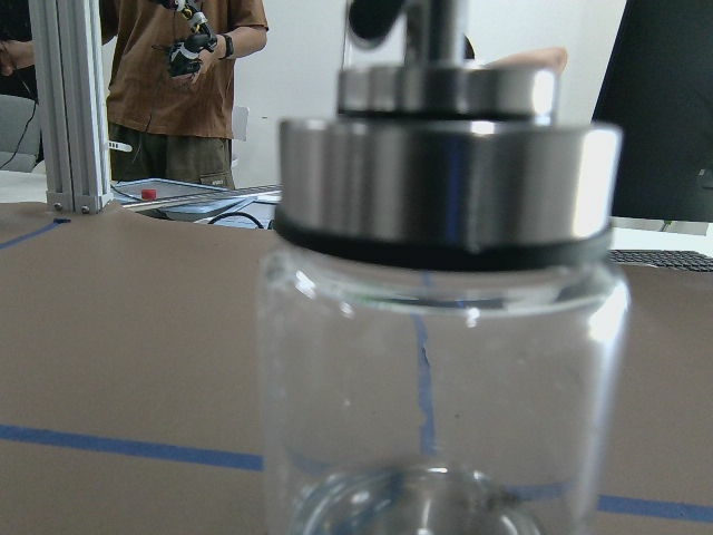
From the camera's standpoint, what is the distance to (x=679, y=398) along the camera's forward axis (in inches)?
13.10

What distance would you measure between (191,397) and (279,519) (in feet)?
0.33

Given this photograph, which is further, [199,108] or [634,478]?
[199,108]

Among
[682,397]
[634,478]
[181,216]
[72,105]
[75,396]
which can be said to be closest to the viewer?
[634,478]

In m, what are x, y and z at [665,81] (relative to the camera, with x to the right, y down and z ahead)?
(0.384, -0.229, 0.640)

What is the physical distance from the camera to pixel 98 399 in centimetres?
28.1

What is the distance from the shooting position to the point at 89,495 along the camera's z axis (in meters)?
0.22

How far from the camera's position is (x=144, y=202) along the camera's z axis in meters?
0.97

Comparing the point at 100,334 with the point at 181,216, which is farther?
the point at 181,216

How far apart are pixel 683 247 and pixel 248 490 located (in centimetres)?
111.8

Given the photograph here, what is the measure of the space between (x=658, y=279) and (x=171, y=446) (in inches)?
21.08

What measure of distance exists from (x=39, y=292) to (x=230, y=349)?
7.02 inches

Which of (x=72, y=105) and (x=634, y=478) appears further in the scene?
(x=72, y=105)

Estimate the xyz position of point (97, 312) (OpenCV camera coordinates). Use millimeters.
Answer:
(-193, 35, 381)

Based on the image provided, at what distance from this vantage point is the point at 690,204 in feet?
2.38

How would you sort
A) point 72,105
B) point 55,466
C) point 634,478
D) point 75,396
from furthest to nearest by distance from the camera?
1. point 72,105
2. point 75,396
3. point 634,478
4. point 55,466

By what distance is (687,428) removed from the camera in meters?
0.30

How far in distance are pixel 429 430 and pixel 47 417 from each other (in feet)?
0.64

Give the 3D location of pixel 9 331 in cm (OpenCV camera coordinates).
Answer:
(-23.3, 4.4, 34.3)

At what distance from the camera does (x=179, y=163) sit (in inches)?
64.56

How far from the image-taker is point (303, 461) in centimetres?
24.5

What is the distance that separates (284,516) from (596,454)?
0.17m

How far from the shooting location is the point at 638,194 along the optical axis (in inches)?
27.87
